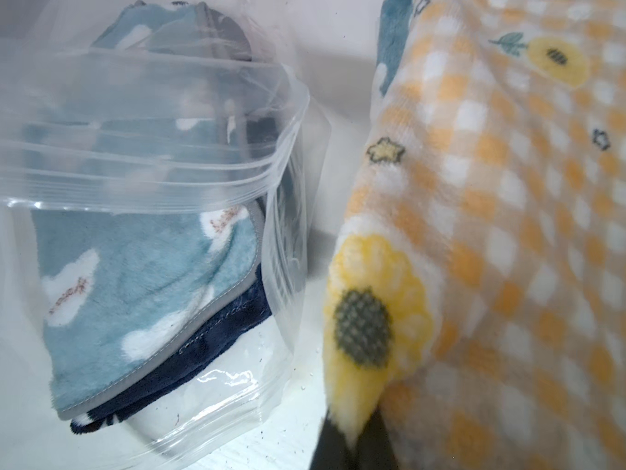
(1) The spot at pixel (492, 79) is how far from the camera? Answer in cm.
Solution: The distance from the camera to the spot at pixel (492, 79) is 12.8 cm.
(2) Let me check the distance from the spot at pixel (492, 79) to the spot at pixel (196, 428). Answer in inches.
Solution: Going straight from the spot at pixel (492, 79) to the spot at pixel (196, 428) covers 12.4 in.
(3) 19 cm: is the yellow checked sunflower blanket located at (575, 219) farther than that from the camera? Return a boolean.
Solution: false
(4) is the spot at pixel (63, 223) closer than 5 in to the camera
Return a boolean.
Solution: false
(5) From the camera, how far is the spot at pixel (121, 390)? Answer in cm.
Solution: The distance from the camera to the spot at pixel (121, 390) is 27.0 cm.
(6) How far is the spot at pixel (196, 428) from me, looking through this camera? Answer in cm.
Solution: The spot at pixel (196, 428) lies at roughly 27.7 cm from the camera.
